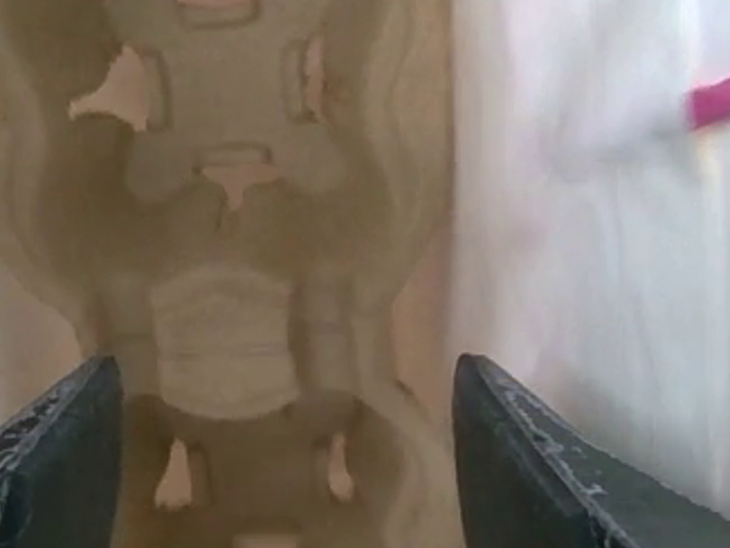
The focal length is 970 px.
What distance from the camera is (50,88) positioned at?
0.658ft

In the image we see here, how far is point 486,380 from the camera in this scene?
0.132m

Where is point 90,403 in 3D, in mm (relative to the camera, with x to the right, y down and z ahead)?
(-35, 16, 122)

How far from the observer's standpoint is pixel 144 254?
0.206m

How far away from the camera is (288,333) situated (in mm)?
208

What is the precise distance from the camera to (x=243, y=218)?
206 millimetres

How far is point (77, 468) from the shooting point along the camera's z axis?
0.113 meters

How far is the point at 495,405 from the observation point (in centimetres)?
12.3

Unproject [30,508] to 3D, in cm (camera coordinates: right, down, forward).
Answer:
(-3.3, 2.3, 9.5)

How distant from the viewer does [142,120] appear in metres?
0.204

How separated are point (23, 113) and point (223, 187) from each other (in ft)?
0.147

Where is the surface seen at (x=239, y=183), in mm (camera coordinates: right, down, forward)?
(-27, -19, 206)

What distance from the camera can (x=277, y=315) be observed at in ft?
0.682
